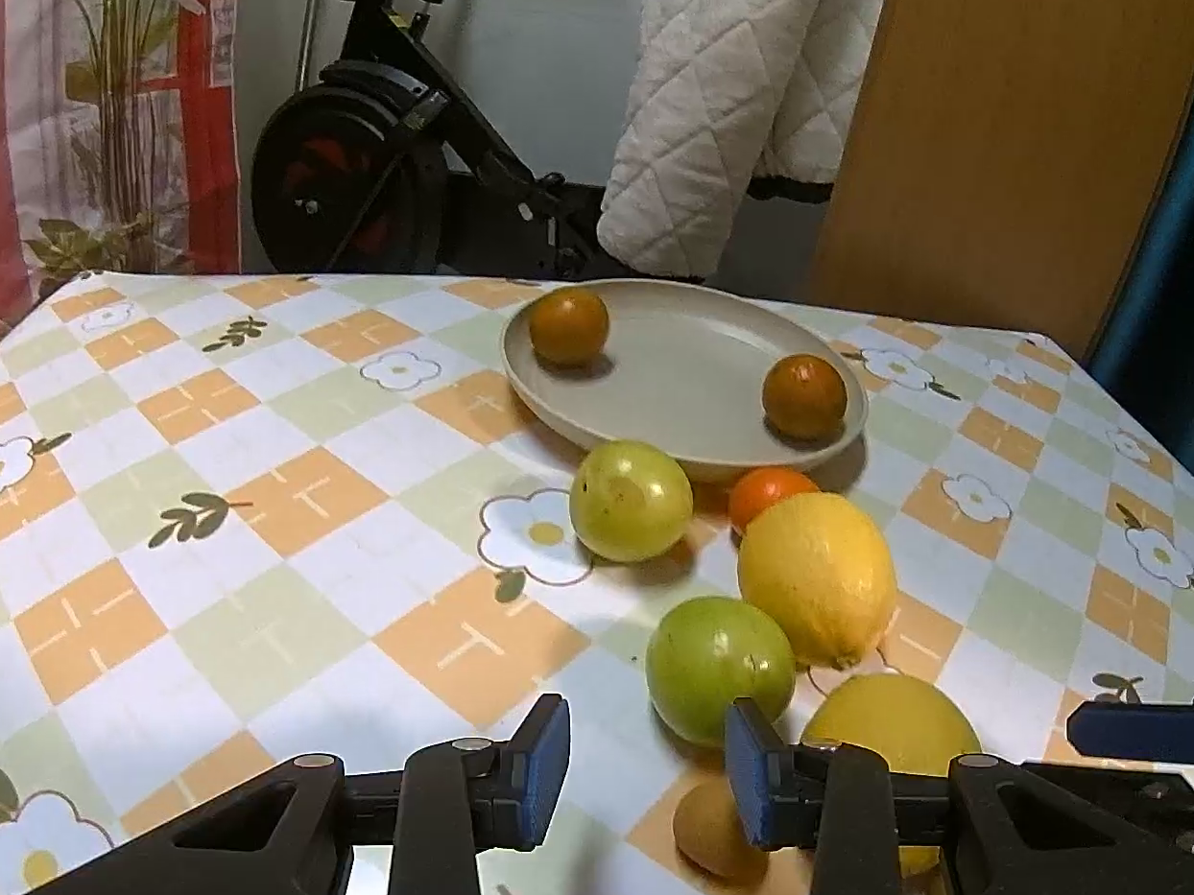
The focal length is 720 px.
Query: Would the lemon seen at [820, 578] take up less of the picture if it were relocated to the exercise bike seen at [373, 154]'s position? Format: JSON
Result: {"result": "yes"}
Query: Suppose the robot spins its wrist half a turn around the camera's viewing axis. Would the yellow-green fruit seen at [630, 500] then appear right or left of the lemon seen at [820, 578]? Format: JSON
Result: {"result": "right"}
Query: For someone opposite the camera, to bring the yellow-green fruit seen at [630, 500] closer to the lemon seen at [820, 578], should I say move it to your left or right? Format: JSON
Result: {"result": "left"}
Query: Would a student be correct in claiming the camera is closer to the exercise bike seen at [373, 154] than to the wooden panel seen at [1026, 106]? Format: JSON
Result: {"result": "no"}
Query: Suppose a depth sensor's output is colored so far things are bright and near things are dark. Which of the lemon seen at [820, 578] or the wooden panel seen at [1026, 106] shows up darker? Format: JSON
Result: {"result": "the lemon"}
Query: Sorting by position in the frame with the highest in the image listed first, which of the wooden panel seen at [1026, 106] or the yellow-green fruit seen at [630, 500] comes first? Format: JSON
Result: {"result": "the wooden panel"}
